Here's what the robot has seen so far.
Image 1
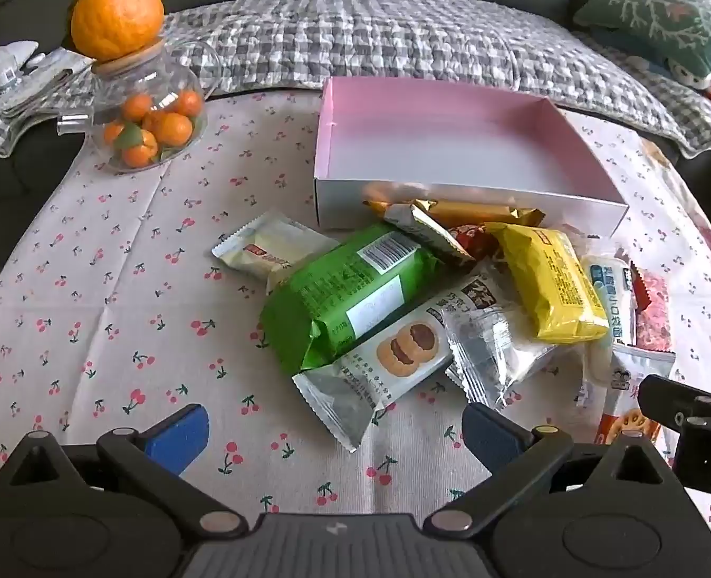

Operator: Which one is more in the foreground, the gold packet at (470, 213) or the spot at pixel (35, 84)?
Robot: gold packet at (470, 213)
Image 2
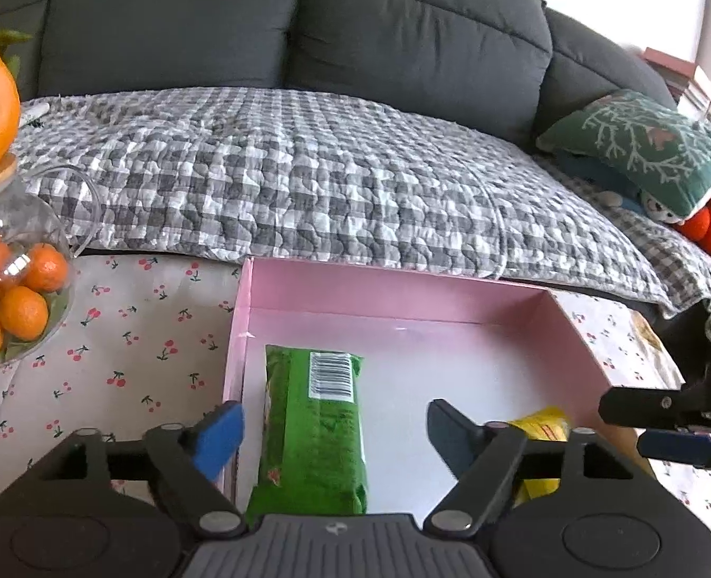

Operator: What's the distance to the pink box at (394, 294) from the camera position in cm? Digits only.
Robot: 29.2
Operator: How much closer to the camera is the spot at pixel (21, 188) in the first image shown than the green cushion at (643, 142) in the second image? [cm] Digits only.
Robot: 7.8
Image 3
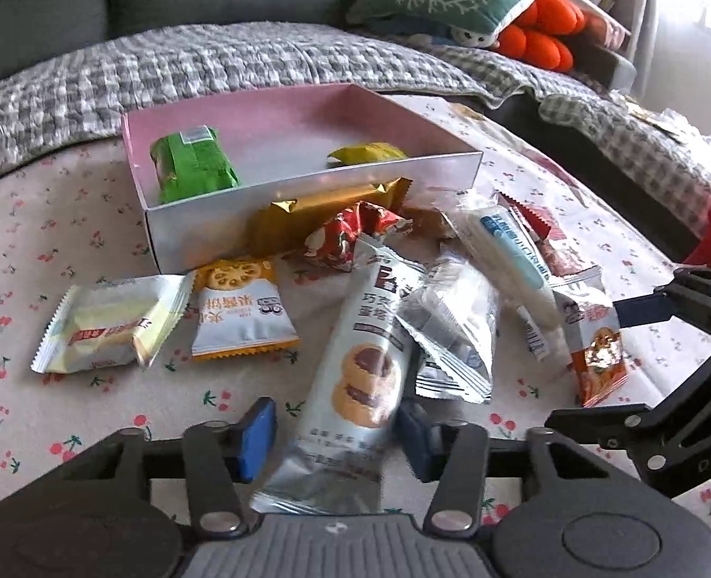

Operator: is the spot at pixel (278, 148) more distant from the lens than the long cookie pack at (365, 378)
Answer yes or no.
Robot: yes
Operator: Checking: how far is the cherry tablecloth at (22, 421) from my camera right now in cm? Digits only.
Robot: 13.2
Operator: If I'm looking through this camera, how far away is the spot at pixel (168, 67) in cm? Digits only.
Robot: 35.7
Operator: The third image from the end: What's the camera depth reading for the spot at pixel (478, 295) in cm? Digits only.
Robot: 21.8
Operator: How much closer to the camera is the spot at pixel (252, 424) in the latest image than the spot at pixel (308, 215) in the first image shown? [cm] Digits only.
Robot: 20.2
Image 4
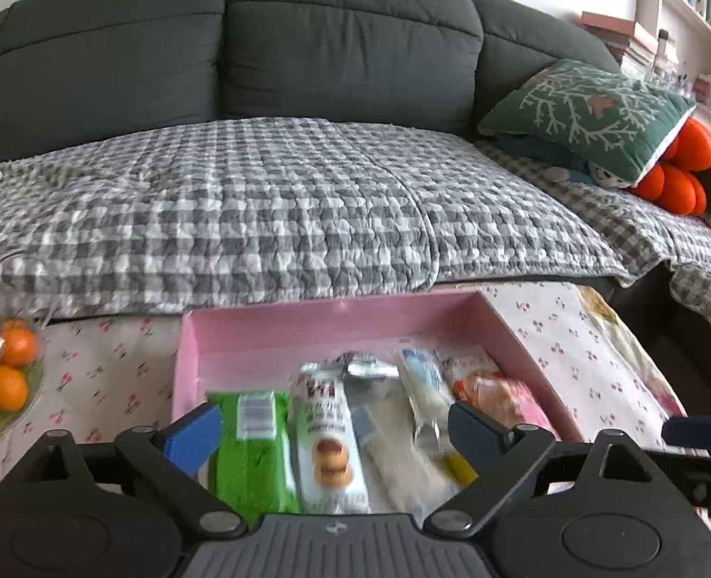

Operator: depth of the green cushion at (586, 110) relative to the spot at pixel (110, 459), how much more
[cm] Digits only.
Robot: 52.1
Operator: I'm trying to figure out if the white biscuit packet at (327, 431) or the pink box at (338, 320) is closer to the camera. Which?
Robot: white biscuit packet
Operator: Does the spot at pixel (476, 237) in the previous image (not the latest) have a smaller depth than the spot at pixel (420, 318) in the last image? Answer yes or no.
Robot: yes
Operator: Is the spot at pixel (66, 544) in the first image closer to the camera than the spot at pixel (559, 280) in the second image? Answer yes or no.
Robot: yes
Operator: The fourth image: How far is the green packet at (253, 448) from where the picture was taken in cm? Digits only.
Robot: 19.2
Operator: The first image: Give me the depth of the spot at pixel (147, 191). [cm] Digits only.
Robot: 33.9
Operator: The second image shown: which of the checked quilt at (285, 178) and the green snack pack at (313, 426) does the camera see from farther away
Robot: checked quilt
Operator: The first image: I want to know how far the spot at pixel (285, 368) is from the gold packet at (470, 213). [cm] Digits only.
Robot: 15.8
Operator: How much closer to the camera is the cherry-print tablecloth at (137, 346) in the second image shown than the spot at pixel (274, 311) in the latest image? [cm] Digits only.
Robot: 5.9
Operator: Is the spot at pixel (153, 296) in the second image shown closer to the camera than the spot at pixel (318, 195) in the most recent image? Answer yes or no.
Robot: yes
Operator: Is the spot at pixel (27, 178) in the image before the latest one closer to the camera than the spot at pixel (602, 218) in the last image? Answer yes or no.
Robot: yes
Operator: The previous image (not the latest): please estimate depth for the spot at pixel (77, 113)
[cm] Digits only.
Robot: 29.8
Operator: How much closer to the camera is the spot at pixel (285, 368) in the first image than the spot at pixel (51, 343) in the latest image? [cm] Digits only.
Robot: 6.8
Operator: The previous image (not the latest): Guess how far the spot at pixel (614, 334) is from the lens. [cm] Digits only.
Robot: 18.7
